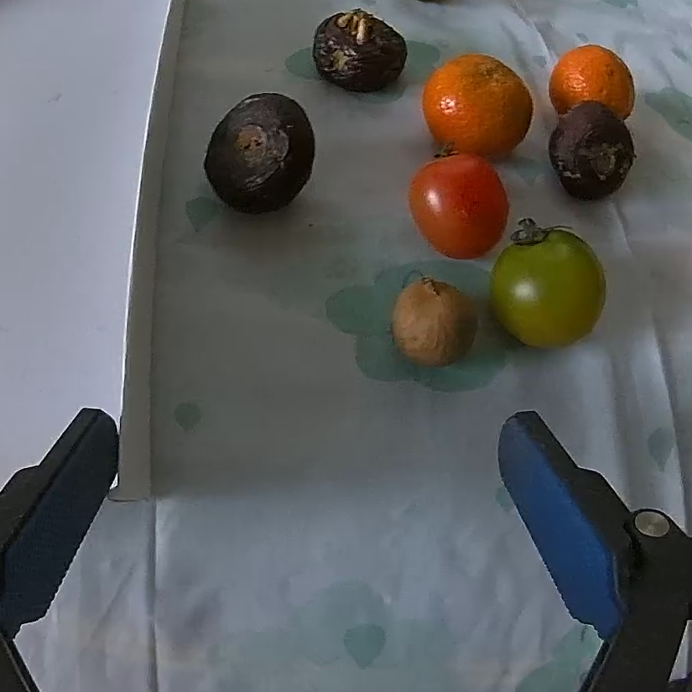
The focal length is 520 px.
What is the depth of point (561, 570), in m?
0.071
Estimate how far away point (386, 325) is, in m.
0.159
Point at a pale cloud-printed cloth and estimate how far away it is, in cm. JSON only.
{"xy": [330, 579], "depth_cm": 12.4}
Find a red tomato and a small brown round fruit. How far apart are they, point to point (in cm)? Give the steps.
Red tomato: pixel (456, 197), depth ≈ 15.2 cm
Small brown round fruit: pixel (433, 322), depth ≈ 13.8 cm
Gap in the image plane ≈ 3.8 cm
Depth gap = 15.2 - 13.8 = 1.4 cm
Total distance = √(gap in the image plane² + depth gap²) = √(3.8² + 1.4²) = 4.0 cm
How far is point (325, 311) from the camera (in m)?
0.161
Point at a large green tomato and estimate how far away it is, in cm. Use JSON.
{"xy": [545, 276], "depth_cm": 13.5}
